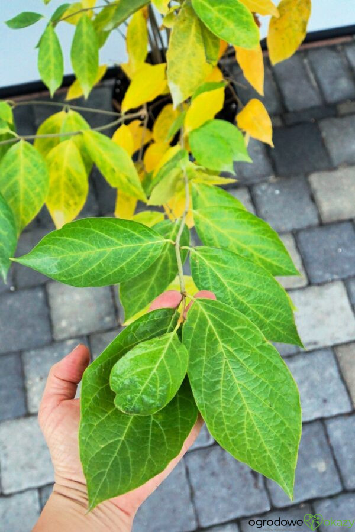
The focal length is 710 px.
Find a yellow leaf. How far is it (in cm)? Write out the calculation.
Pixel: (65, 182)
Opposite edges: (60, 227), (67, 140)
Span in pixels = √((67 - 60)² + (227 - 140)²) = 87 px
Actual span ≈ 7.9 cm
Distance from the camera = focal length × actual span / span in pixels = 710 × 7.9 / 87 = 64.5 cm
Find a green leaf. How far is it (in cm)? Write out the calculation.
Pixel: (243, 389)
Opposite edges: (199, 299), (291, 498)
Span in pixels = √((291 - 199)² + (498 - 299)²) = 219 px
Actual span ≈ 14.0 cm
Distance from the camera = focal length × actual span / span in pixels = 710 × 14.0 / 219 = 45.4 cm
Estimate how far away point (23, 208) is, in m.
0.58
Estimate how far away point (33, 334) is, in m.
0.94
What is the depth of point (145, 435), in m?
0.46
